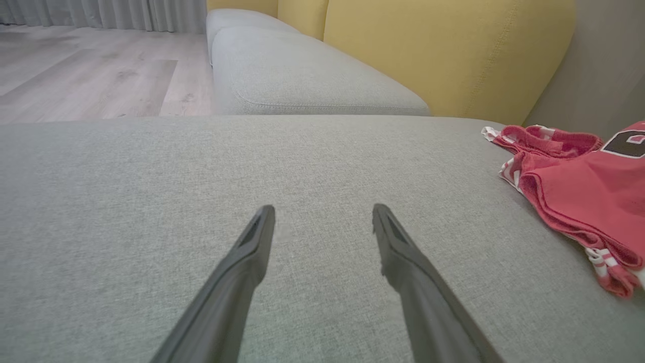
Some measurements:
Estimate depth: the spot at pixel 61,152. I need it in centimeters.
~22.0cm
Estimate depth: the spot at pixel 465,74. I need it in centimeters.
~64.4cm
Estimate depth: the spot at pixel 498,323. I need it in centimeters.
~15.6cm
